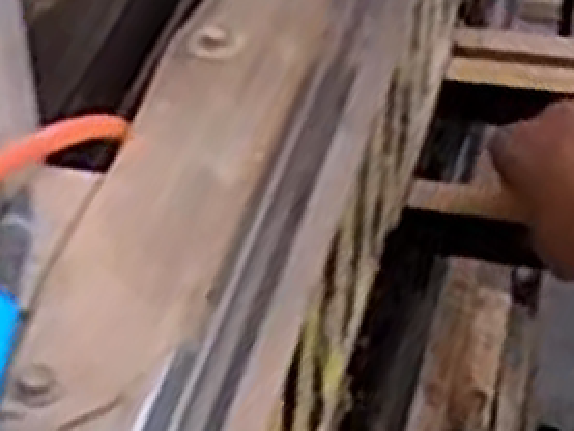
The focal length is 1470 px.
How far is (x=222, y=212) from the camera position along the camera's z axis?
0.422 meters

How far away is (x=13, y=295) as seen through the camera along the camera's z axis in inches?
15.25

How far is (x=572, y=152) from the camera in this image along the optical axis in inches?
26.59

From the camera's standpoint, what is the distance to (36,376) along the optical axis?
364 millimetres

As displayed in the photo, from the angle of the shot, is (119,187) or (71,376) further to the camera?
(119,187)

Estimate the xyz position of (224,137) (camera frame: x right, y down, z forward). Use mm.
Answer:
(-19, -24, 446)

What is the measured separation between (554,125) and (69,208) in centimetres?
33.0

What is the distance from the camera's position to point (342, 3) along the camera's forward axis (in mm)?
562

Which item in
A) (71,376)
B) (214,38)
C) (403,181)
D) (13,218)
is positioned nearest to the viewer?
(71,376)

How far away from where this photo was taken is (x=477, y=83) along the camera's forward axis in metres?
0.856

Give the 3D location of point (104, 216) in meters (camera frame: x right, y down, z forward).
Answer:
(-0.052, 0.000, 0.418)

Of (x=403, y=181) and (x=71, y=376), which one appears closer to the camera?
(x=71, y=376)

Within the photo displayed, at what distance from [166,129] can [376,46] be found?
298 millimetres

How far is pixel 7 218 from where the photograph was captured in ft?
1.341

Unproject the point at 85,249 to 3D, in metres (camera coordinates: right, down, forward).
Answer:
(-0.056, 0.010, 0.407)

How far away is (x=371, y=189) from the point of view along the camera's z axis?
0.720m

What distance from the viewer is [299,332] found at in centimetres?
58.9

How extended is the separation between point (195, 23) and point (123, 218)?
4.18 inches

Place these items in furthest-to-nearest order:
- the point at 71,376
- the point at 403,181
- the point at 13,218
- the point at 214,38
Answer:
1. the point at 403,181
2. the point at 214,38
3. the point at 13,218
4. the point at 71,376

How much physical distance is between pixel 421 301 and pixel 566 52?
180 mm

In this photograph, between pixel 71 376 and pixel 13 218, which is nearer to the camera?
pixel 71 376

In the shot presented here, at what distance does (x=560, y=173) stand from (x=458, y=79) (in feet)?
0.673
